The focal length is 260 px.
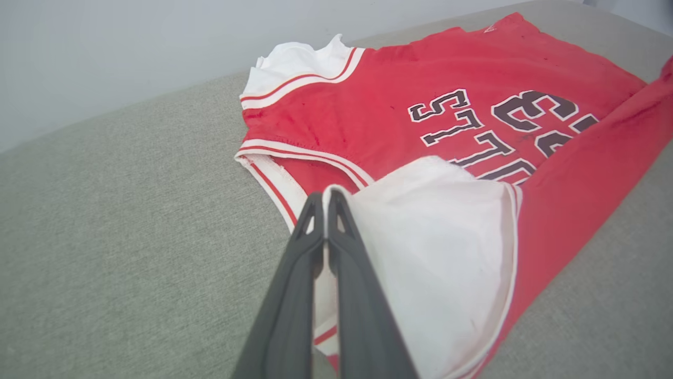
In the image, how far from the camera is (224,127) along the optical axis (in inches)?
10.04

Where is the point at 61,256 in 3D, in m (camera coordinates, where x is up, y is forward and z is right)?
(-0.056, 0.178, -0.203)

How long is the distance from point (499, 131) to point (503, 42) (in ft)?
0.610

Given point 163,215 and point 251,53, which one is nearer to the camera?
point 163,215

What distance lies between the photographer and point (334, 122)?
236 mm

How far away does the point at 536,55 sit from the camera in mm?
311

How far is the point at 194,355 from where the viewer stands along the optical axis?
0.140 metres

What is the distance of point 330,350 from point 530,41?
1.416 feet

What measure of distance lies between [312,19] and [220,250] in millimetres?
497

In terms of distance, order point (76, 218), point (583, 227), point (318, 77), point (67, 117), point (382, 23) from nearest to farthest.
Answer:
point (583, 227), point (76, 218), point (318, 77), point (67, 117), point (382, 23)

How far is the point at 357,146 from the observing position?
21.8 cm

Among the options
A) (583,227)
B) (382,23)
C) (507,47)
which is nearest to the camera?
(583,227)

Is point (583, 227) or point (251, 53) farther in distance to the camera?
point (251, 53)

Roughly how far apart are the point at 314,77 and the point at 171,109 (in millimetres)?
170

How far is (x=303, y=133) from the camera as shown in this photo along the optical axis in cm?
23.2

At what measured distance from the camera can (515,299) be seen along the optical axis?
0.490 ft

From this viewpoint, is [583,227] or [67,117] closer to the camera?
[583,227]

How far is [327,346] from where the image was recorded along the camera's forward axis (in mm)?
136

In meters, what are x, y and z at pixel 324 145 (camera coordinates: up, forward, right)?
(0.031, 0.222, -0.010)

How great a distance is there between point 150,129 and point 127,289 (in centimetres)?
17.4

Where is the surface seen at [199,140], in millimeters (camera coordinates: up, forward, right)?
(38, 244, -130)

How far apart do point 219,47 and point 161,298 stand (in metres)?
0.459

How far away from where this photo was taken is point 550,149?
0.215 metres
